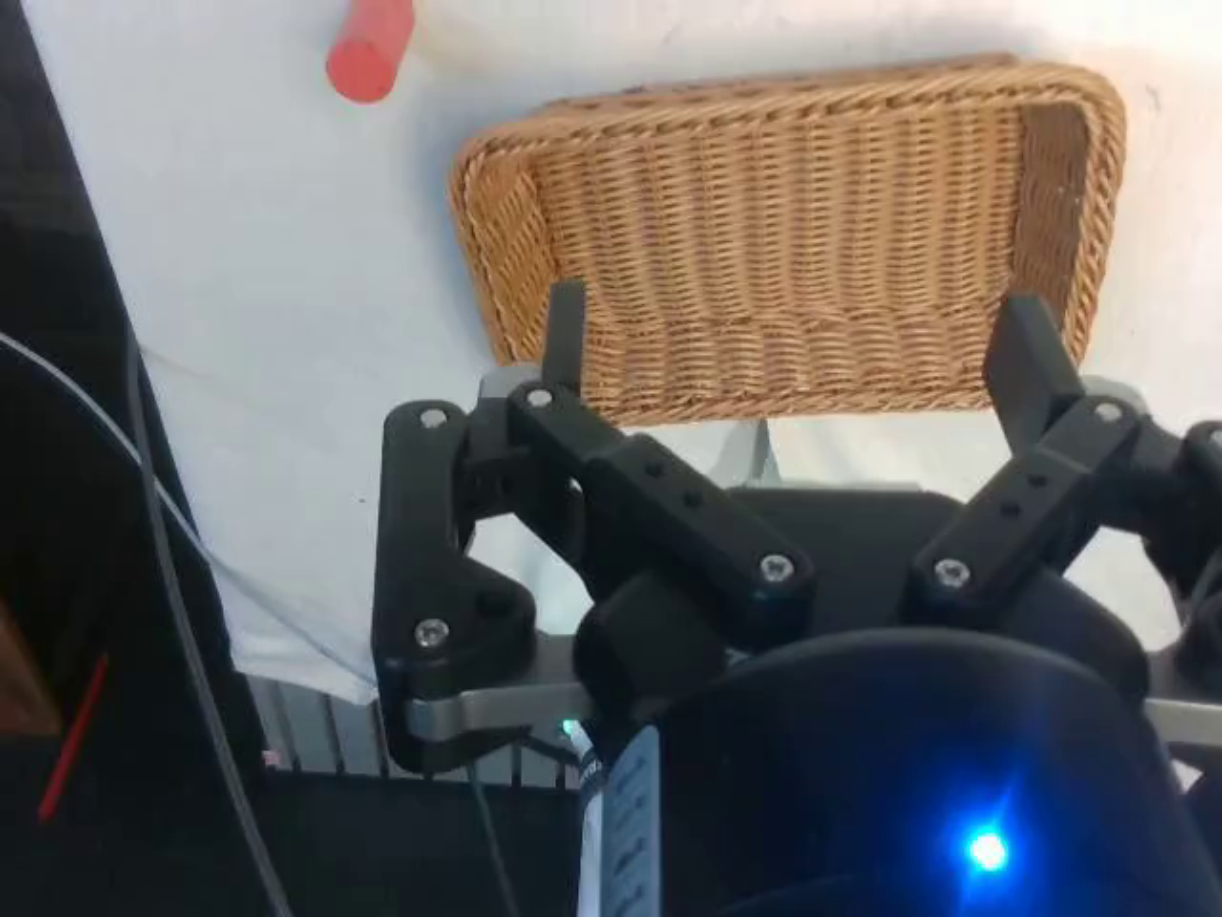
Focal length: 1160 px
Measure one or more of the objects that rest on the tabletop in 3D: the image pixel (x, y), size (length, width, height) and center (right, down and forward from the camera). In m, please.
- brown wicker basket: [852, 241], [0.293, 0.199, 0.065], [0.085, -0.102, 0.583] m

